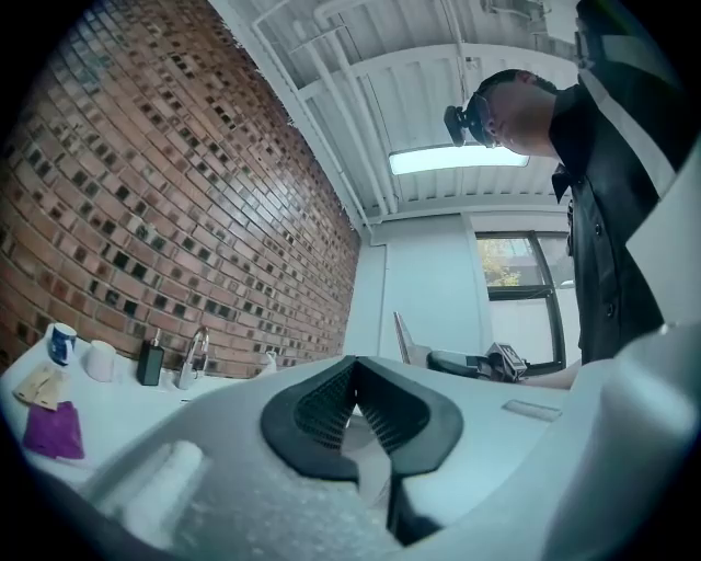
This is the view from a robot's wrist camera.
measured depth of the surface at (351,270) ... 1.8 metres
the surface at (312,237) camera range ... 1.2 metres
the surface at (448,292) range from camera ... 1.5 metres
